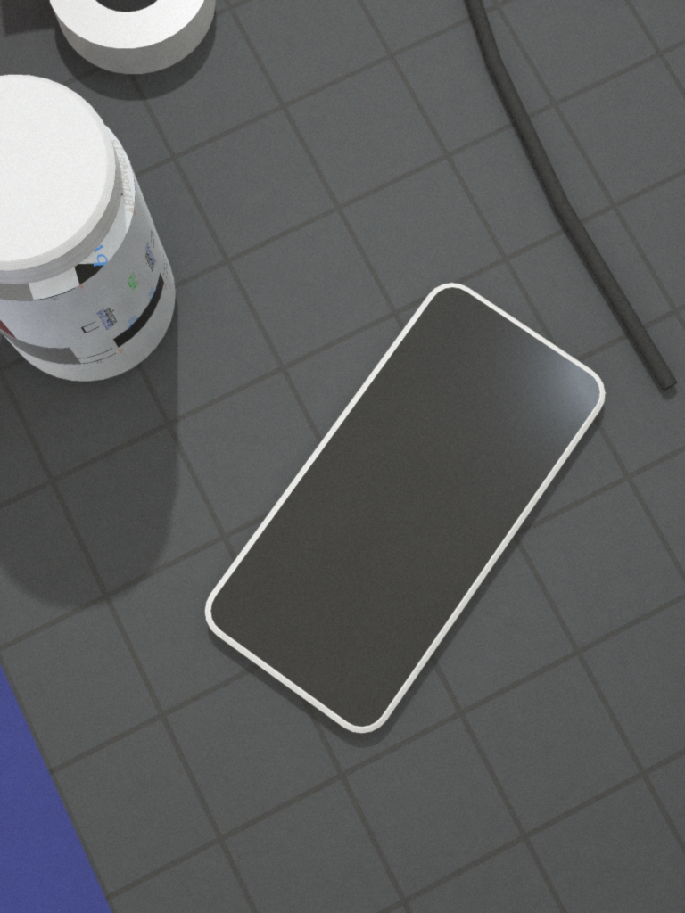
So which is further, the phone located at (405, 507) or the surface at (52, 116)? The phone located at (405, 507), it's more distant.
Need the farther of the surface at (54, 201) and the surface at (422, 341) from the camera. the surface at (422, 341)
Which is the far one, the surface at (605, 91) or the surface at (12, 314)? The surface at (605, 91) lies farther out.
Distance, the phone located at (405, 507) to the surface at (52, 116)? Straight line: 17.4 cm.
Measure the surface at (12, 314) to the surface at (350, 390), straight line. They're about 12.8 cm apart.
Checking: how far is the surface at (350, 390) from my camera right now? The camera is 45.7 cm from the surface at (350, 390).
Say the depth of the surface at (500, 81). 47.5 cm from the camera.
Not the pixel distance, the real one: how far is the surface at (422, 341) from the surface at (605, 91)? 12.2 cm or so.
